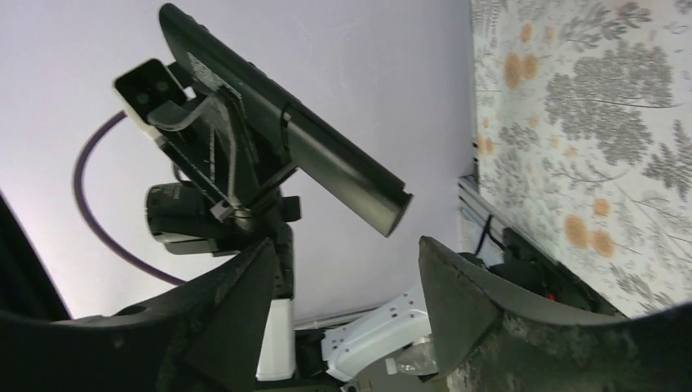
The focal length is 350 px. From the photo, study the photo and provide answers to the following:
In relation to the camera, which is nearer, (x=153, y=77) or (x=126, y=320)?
(x=126, y=320)

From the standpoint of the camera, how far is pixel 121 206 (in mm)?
716

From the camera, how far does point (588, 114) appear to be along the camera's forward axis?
343 millimetres

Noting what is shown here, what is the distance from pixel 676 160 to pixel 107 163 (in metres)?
0.831

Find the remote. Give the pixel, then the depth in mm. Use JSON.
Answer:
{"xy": [285, 122], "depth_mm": 157}

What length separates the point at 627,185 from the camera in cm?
31.4

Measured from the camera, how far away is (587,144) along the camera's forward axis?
1.163 feet

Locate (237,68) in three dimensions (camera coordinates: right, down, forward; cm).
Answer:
(-5.2, -6.1, 16.3)

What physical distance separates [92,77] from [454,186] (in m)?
0.726

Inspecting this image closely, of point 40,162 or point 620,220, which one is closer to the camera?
point 620,220

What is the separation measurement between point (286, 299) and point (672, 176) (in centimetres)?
36.7

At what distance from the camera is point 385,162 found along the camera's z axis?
2.404 feet

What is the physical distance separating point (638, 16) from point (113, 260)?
927 mm

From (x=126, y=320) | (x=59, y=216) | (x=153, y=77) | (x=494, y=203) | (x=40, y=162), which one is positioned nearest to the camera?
(x=126, y=320)

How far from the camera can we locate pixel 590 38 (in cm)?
32.3

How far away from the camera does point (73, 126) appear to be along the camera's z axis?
647 millimetres

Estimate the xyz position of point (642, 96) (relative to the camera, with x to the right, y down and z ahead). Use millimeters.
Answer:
(237, -83, 282)

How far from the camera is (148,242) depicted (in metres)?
0.752
